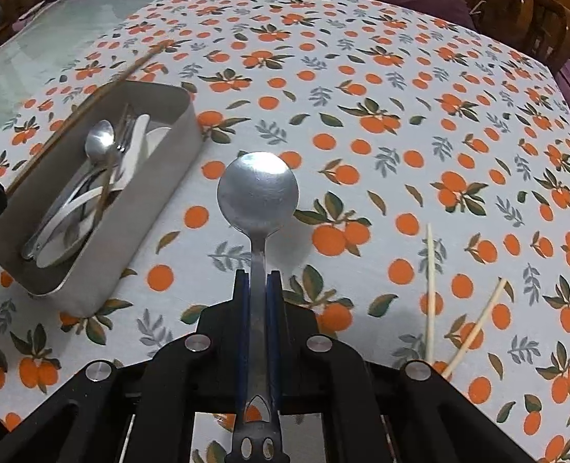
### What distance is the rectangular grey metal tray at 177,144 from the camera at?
23.8 centimeters.

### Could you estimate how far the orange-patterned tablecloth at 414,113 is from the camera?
31.3 centimeters.

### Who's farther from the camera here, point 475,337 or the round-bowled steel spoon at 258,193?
Point 475,337.

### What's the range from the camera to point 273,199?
15.0 centimeters.

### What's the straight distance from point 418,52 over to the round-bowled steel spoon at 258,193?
39.6 centimeters.

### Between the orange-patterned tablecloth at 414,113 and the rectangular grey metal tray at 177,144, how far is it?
25.0 centimeters.

